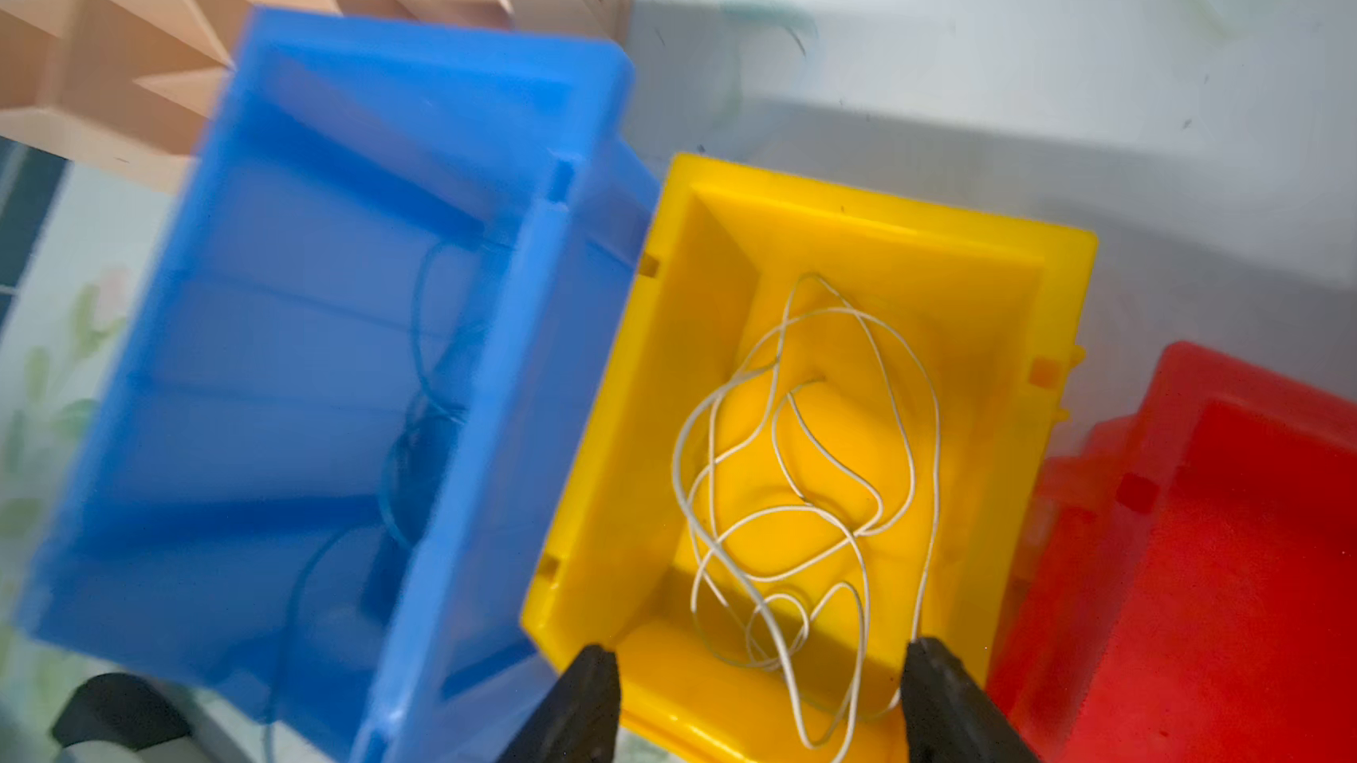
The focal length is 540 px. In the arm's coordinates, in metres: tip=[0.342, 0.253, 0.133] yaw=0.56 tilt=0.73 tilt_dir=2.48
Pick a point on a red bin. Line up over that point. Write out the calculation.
Red bin: pixel (1298, 607)
Spot straight below the gripper: (837, 565)
Gap right in the image ≈ 0.143 m
Gap up in the image ≈ -0.005 m
Image right, in the arm's axes = (cos(yaw), sin(yaw)) = (cos(0.56), sin(0.56)) = (0.847, 0.531)
Image up, in the arm's axes = (-sin(yaw), cos(yaw)) = (-0.531, 0.847)
Move = gap right × image right + gap up × image up = 0.143 × (0.847, 0.531) + (-0.005) × (-0.531, 0.847) = (0.124, 0.072) m
Goal = tip + move = (0.342, 0.253) + (0.124, 0.072) = (0.466, 0.325) m
Distance to move = √(0.124² + 0.072²) = 0.143 m
Lined up to begin with (within 0.02 m)? 0.143 ≥ 0.02, so no
